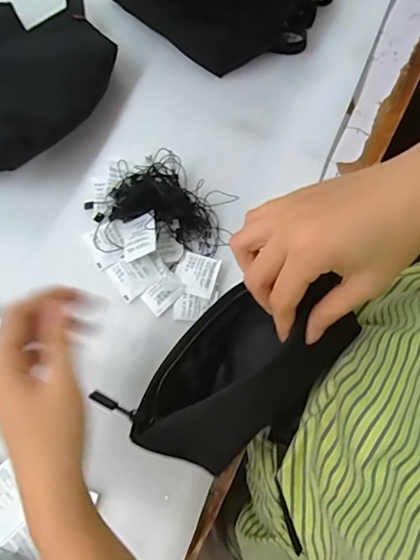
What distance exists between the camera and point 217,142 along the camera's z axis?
471mm

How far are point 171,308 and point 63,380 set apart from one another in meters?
0.163

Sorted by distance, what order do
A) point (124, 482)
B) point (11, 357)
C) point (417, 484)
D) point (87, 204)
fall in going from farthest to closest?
1. point (87, 204)
2. point (124, 482)
3. point (11, 357)
4. point (417, 484)

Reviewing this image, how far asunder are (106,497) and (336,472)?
0.222 metres

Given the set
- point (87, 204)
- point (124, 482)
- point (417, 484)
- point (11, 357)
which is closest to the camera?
point (417, 484)

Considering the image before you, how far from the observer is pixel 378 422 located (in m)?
0.283

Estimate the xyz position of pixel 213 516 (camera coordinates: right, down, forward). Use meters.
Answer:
(0.003, 0.216, 0.418)

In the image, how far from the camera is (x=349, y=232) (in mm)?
254

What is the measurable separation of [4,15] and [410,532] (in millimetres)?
541

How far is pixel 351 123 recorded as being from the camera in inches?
19.11

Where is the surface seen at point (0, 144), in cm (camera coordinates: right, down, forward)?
(-18.6, -12.0, 39.6)

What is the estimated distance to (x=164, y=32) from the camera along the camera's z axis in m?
0.466

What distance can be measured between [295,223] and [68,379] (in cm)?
17.1

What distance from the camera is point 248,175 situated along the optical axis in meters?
0.472

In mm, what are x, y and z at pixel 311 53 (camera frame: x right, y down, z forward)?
(110, -245, 491)

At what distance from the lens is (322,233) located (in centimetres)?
25.4

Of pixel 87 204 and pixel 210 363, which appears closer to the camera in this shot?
pixel 210 363

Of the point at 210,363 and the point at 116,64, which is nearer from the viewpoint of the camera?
the point at 210,363

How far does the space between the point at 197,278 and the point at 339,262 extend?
200 mm

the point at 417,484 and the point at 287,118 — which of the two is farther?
the point at 287,118

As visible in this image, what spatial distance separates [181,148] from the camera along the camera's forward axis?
46.3 centimetres

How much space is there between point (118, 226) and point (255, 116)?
7.30 inches

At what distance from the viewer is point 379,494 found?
0.833ft
